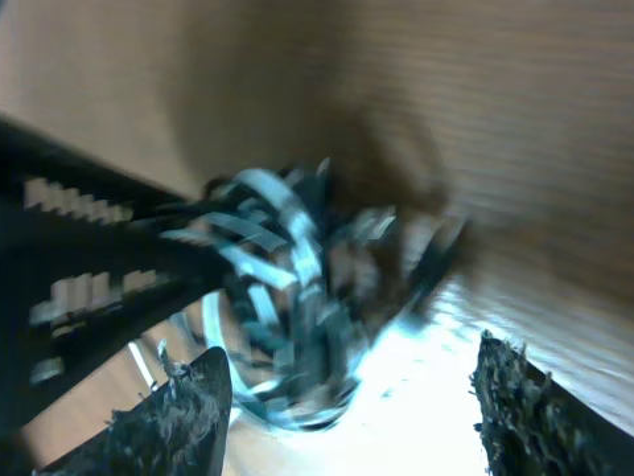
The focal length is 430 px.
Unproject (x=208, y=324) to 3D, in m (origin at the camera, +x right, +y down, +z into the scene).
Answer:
(-0.044, 0.035, 0.175)

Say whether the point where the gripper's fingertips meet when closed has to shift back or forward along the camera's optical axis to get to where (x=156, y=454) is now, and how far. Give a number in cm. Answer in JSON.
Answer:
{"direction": "back", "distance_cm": 2.5}

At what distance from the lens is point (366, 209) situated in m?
0.151

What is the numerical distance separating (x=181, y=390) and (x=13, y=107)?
354mm

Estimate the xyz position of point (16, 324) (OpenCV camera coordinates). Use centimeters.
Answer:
(-7.1, 2.1, 10.6)

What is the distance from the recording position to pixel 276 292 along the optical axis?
0.147 m

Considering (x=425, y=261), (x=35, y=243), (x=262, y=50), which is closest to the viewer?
(x=35, y=243)

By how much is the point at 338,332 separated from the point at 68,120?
0.242 metres

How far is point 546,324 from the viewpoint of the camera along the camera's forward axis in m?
0.116

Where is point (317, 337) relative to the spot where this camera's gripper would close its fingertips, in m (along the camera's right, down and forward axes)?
(-0.005, -0.001, 0.051)

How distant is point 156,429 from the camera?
0.069 meters

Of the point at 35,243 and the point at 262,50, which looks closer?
the point at 35,243

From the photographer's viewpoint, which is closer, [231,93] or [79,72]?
[231,93]

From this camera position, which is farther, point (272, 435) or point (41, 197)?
point (272, 435)

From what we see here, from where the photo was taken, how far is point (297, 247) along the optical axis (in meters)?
0.145

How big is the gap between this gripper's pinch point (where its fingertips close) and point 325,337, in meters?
0.051

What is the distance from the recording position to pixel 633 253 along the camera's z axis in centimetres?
10.3

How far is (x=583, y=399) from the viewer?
111mm

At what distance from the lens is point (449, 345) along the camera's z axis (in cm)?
13.3

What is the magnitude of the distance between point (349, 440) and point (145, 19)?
227mm

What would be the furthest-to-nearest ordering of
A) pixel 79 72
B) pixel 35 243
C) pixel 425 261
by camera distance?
pixel 79 72 > pixel 425 261 > pixel 35 243

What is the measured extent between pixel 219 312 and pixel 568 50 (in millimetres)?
142

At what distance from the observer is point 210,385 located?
93 millimetres

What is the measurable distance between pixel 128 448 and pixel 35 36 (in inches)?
13.70

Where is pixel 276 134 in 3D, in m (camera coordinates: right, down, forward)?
(-0.016, -0.042, 0.175)

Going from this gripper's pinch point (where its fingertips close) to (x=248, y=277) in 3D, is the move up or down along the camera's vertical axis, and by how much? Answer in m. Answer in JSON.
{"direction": "up", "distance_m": 0.021}

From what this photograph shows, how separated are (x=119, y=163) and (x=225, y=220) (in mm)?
129
